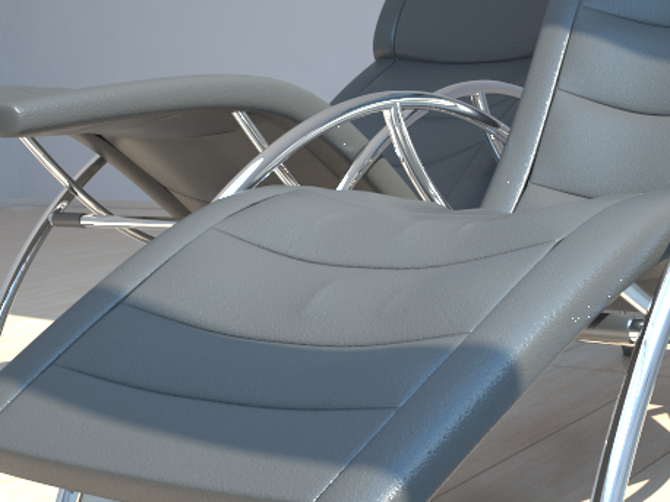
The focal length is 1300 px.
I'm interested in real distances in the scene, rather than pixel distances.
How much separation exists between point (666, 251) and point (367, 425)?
436mm

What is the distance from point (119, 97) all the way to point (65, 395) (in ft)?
2.51

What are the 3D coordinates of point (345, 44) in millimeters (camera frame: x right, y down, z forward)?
(53, -977, 6153)

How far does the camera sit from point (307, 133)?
206cm

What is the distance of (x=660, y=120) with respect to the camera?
2316mm

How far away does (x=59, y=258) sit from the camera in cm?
543

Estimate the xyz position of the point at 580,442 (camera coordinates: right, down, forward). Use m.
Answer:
(0.45, 0.36, 2.39)

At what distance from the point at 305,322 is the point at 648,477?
929mm

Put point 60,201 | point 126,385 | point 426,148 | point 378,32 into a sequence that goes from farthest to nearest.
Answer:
point 378,32
point 426,148
point 60,201
point 126,385

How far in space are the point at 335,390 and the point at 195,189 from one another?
161 cm

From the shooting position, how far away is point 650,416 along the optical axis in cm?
252

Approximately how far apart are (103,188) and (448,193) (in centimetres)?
466

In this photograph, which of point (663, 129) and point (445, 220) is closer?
point (445, 220)

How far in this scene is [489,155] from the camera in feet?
9.88

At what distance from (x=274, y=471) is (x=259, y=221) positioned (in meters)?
0.58

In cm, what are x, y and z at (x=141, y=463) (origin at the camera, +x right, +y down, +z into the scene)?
(-19, 21, 131)

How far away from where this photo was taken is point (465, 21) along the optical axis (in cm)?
357

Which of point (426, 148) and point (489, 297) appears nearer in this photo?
point (489, 297)

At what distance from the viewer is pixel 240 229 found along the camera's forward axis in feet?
5.70

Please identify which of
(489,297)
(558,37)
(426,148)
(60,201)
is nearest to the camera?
(489,297)

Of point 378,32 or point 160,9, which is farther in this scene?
point 160,9

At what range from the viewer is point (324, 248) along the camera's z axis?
5.44ft

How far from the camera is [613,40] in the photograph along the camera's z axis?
2431 millimetres
